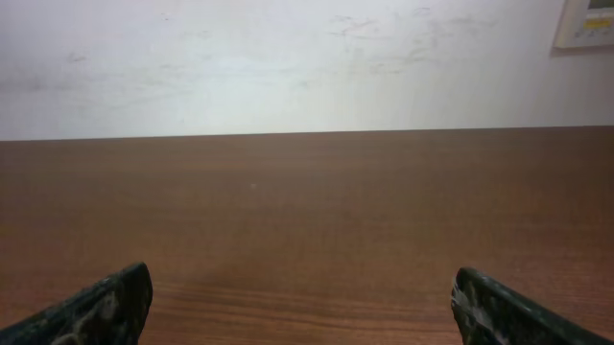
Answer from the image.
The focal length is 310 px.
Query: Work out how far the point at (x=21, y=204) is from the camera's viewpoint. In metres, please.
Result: 0.481 m
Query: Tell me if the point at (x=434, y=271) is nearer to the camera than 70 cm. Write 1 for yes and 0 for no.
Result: 1
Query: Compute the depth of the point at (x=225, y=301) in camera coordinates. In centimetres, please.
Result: 29.6 cm
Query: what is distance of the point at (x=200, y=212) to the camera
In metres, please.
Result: 0.425 m
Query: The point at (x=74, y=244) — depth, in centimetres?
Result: 38.5 cm
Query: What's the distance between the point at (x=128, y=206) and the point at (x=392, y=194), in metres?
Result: 0.380 m
